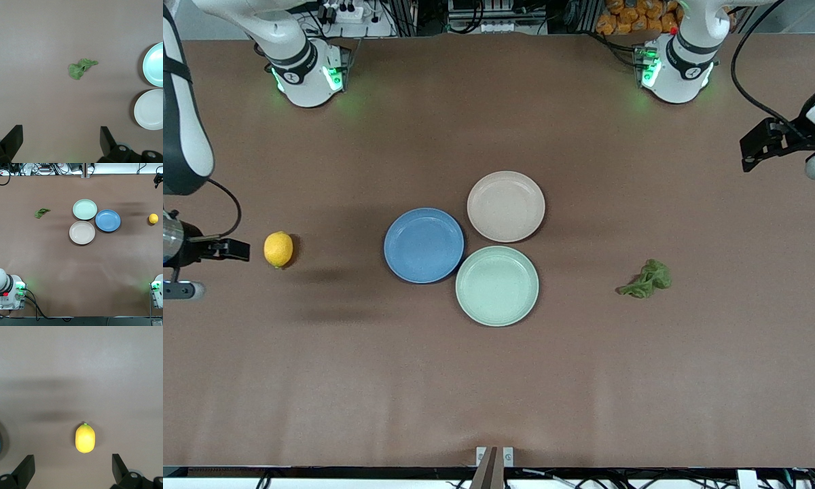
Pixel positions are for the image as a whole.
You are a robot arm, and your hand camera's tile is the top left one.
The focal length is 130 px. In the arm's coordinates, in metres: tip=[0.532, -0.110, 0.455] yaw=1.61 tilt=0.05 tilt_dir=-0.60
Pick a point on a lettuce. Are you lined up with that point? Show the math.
Lettuce: pixel (81, 68)
Where the gripper would land: (71, 83)
Gap right in the picture ≈ 0.048 m
Gap up in the picture ≈ 0.070 m
Picture right, in the arm's axes = (cos(yaw), sin(yaw)) = (cos(1.61), sin(1.61)) = (-0.039, 0.999)
Picture up, in the arm's axes = (-sin(yaw), cos(yaw)) = (-0.999, -0.039)
Move = gap right × picture right + gap up × picture up = 0.048 × (-0.039, 0.999) + 0.070 × (-0.999, -0.039) = (-0.072, 0.045) m
New position = tip + move = (0.532, -0.110) + (-0.072, 0.045) = (0.460, -0.065) m
Distance to move = √((-0.072)² + 0.045²) = 0.085 m
Lined up (within 0.02 m)? 0.085 ≥ 0.02, so no
